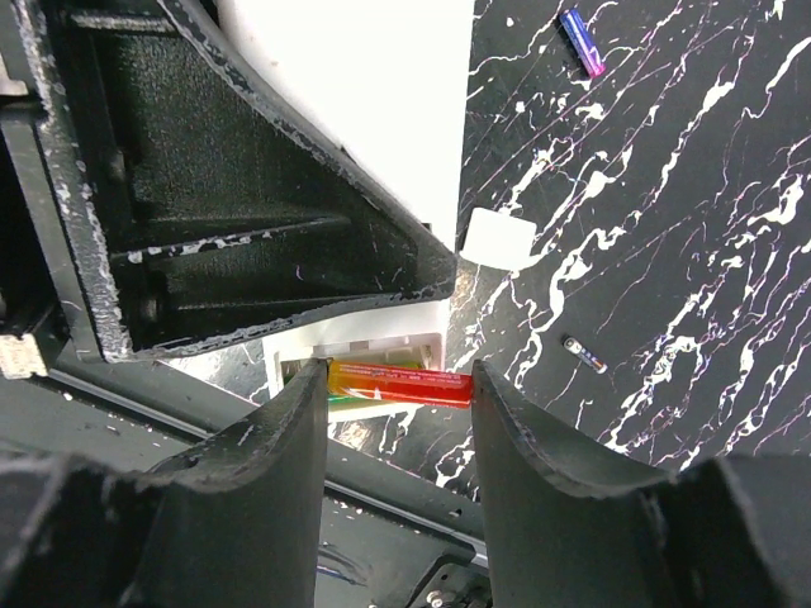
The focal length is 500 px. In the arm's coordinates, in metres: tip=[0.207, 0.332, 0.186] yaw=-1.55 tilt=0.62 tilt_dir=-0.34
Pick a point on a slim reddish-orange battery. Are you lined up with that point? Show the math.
Slim reddish-orange battery: at (364, 380)
Going straight down, the gripper lands at: (404, 373)
Gap right in the picture ≈ -0.013 m
Gap up in the picture ≈ 0.000 m
Picture right, in the arm's axes = (cos(yaw), sin(yaw)) = (cos(-1.55), sin(-1.55)) = (0.021, -1.000)
Picture up, in the arm's axes = (-sin(yaw), cos(yaw)) = (1.000, 0.021)
Move = gap right × picture right + gap up × picture up = -0.013 × (0.021, -1.000) + 0.000 × (1.000, 0.021) = (0.000, 0.013) m
Target = tip + move = (0.207, 0.332) + (0.000, 0.013) = (0.207, 0.345) m
Length of the move = √(0.000² + 0.013²) = 0.013 m
Lined up (within 0.02 m)? 0.013 < 0.02, so yes
